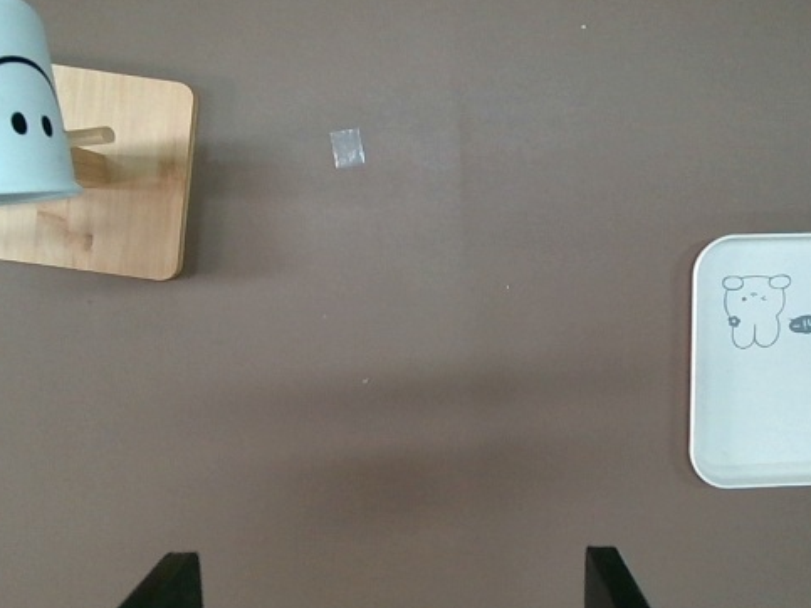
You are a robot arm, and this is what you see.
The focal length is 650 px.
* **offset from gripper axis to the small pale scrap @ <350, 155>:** Left: 6.3 cm / up: 16.2 cm
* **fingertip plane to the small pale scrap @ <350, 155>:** 38.5 cm
